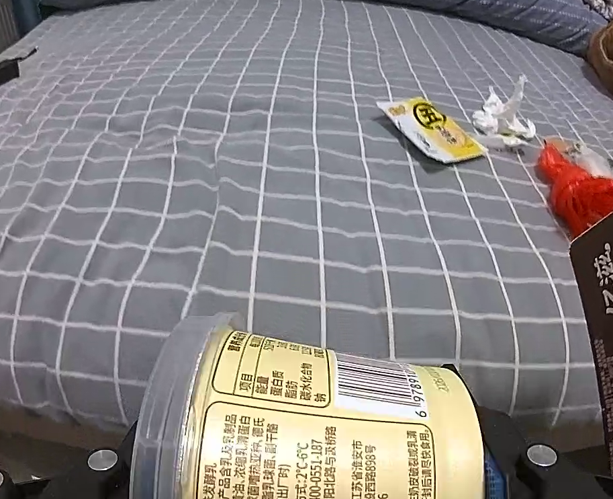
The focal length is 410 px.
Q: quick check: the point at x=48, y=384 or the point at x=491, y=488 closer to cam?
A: The point at x=491, y=488.
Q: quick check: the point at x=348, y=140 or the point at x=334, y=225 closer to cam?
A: The point at x=334, y=225.
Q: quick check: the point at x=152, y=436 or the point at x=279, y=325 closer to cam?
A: The point at x=152, y=436.
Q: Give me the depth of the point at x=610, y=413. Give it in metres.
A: Around 0.127 m.
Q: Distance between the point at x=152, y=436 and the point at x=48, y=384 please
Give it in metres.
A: Around 0.257 m.
